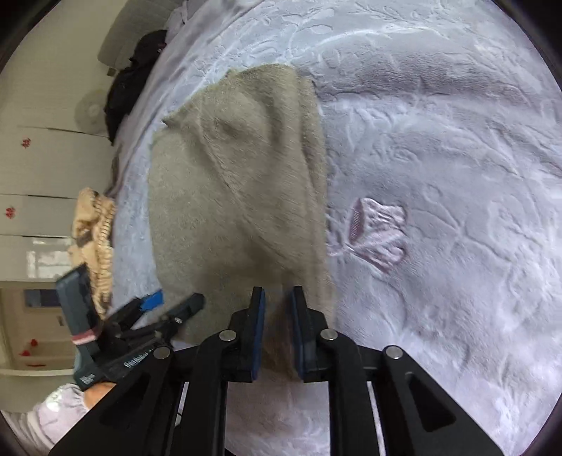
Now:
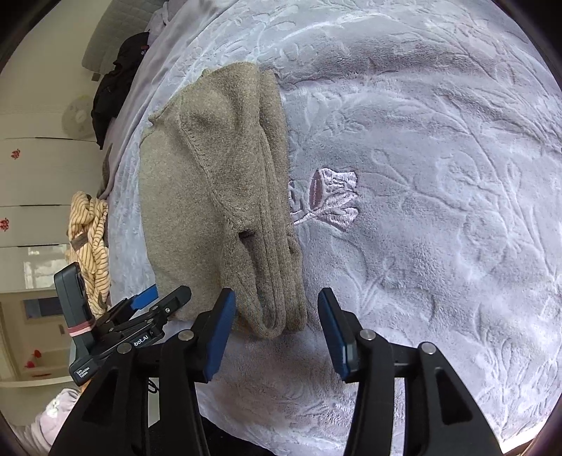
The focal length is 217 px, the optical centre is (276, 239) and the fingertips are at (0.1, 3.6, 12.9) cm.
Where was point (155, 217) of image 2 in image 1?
[168, 233]
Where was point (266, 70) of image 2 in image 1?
[302, 76]
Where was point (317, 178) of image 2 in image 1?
[358, 208]
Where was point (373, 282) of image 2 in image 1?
[410, 329]
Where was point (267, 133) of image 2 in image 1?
[303, 150]
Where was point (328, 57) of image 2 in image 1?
[375, 69]
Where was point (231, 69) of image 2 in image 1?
[264, 71]
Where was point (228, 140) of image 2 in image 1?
[262, 157]
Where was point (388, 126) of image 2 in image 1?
[442, 159]
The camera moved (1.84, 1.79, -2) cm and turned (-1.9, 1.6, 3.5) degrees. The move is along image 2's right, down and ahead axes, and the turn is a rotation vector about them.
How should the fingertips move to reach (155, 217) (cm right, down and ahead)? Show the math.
In image 1: (168, 233)
Lens distortion: too large to triangulate
Depth ≈ 21.9 cm
Right of the camera ≈ -13.7 cm
Down from the camera ≈ -2.5 cm
Offset = (right, down, depth) - fingertips = (-13.7, -2.5, 21.9) - (0.1, 3.6, 12.9) = (-13.8, -6.1, 9.0) cm
Between the fingers? no
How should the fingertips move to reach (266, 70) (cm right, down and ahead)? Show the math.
In image 1: (302, 76)
Lens distortion: too large to triangulate
Depth ≈ 16.1 cm
Right of the camera ≈ -1.0 cm
Down from the camera ≈ -16.3 cm
Offset = (right, down, depth) - fingertips = (-1.0, -16.3, 16.1) - (0.1, 3.6, 12.9) = (-1.1, -19.9, 3.2) cm
Between the fingers? no
